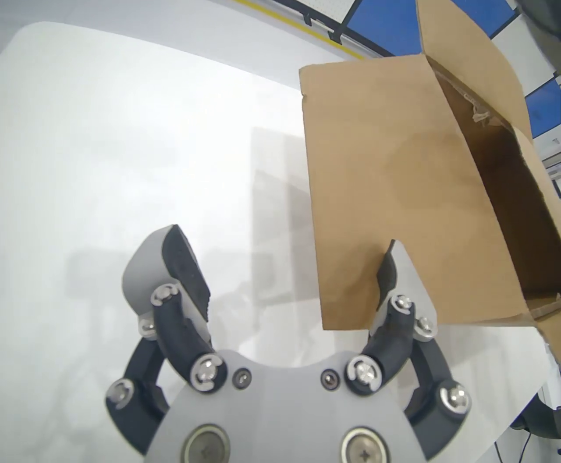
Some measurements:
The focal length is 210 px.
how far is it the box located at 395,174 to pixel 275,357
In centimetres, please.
19.0 cm
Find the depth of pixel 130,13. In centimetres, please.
104.9 cm
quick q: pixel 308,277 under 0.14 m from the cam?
no
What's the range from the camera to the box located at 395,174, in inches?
5.4 in
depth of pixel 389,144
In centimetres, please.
14.4 cm
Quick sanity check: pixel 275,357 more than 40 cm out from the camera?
no
